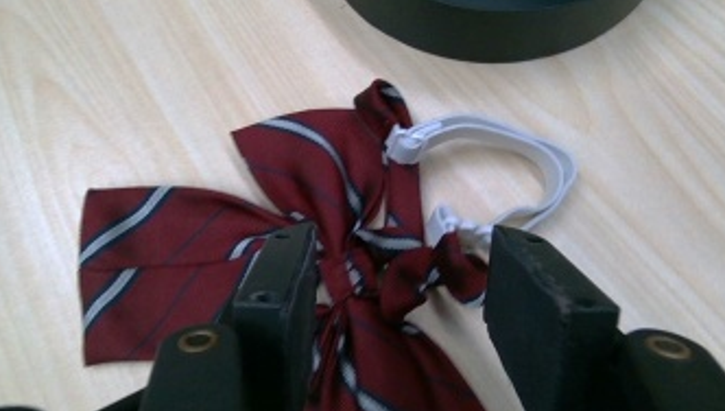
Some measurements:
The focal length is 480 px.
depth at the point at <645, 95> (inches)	7.2
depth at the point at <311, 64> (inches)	7.6
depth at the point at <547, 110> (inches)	7.2
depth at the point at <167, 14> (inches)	8.1
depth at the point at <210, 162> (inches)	7.2
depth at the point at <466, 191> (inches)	6.9
